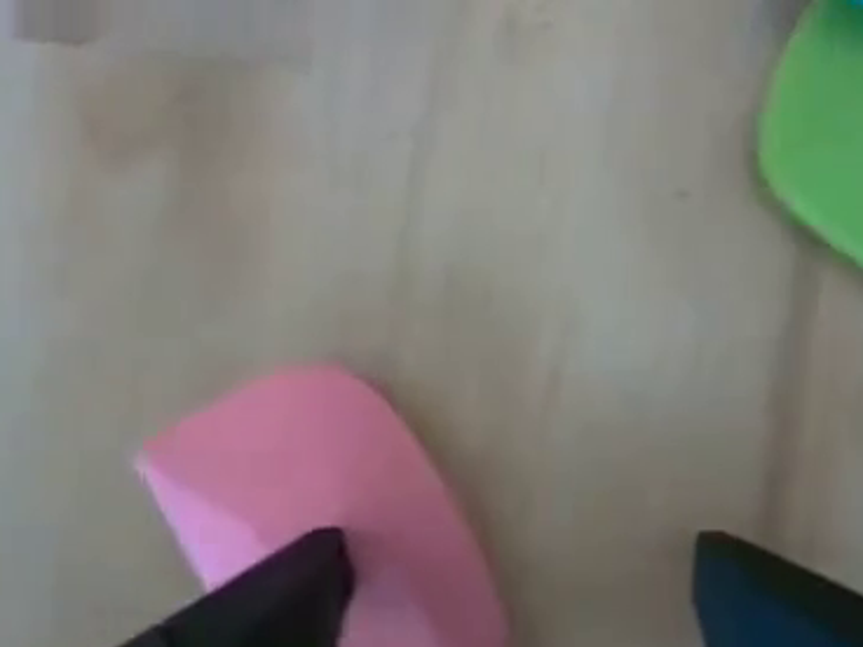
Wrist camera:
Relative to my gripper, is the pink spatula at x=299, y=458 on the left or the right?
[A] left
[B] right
A
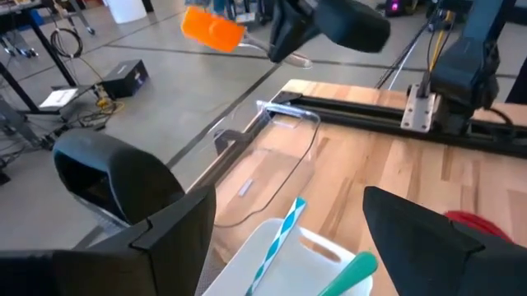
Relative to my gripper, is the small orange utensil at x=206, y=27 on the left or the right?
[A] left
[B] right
A
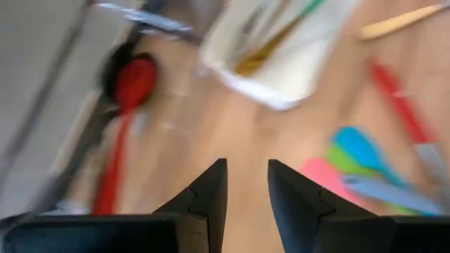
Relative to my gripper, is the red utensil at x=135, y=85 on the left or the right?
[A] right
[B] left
B
